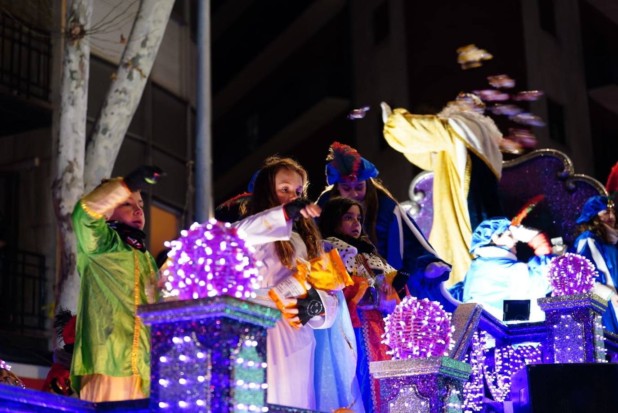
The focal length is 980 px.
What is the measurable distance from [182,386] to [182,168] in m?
15.7

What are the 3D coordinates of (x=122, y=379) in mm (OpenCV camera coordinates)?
(-931, 861, 4887)

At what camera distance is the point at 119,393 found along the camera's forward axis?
4.87 m

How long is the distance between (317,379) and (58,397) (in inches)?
76.7

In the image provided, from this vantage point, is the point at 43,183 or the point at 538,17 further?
the point at 538,17

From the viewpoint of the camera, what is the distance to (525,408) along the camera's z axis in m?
6.26

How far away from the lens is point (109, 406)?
3979mm

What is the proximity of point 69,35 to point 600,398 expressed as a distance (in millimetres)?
6644

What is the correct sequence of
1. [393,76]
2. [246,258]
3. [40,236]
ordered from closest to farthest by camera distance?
1. [246,258]
2. [40,236]
3. [393,76]

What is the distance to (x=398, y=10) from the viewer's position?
76.4ft

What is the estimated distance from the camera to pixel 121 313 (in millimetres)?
5008

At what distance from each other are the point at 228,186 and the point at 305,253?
24154 millimetres

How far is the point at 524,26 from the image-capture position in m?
21.4

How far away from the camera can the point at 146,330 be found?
16.6 ft

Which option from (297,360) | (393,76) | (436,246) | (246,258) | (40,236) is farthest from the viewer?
(393,76)

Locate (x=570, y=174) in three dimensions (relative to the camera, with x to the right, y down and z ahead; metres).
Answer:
(2.64, -0.32, 9.86)

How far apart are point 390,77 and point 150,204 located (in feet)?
27.5

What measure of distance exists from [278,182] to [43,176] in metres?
10.5

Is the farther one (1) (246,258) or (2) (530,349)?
(2) (530,349)

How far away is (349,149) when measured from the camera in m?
7.52

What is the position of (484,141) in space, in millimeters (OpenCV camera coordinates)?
(1739, -645, 9711)

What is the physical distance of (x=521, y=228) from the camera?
8.70 meters

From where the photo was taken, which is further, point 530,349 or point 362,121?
point 362,121
